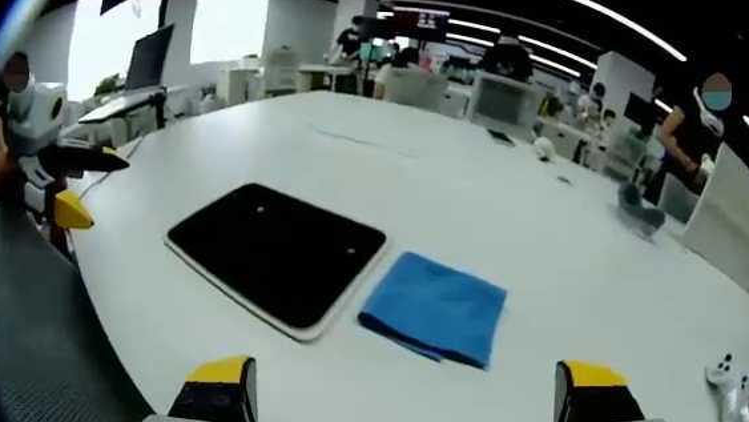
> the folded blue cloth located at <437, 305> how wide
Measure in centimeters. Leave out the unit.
11.1
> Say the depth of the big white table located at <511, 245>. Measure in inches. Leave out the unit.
13.8
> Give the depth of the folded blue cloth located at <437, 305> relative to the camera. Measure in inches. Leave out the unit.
9.2
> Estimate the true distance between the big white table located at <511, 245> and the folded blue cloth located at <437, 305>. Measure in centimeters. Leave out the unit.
17.4
